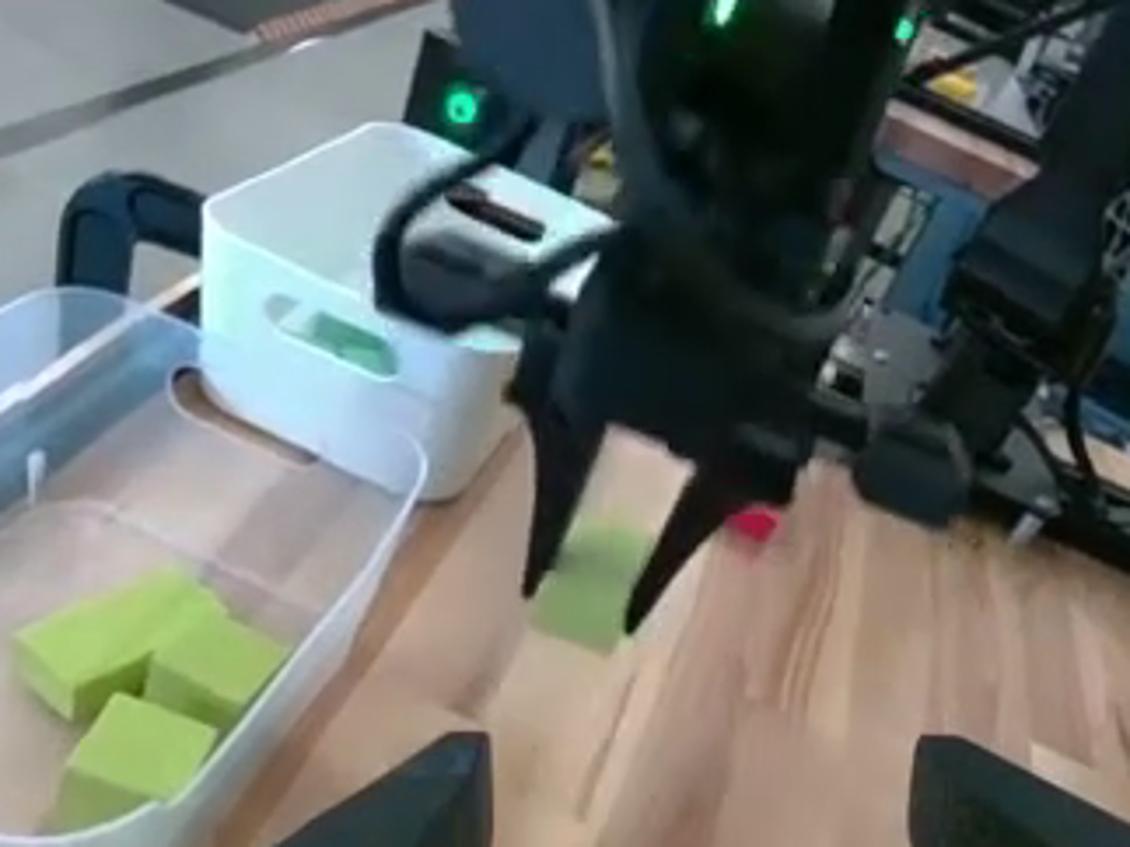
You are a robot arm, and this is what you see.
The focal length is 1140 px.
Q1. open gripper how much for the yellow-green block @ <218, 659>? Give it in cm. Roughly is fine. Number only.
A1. 3

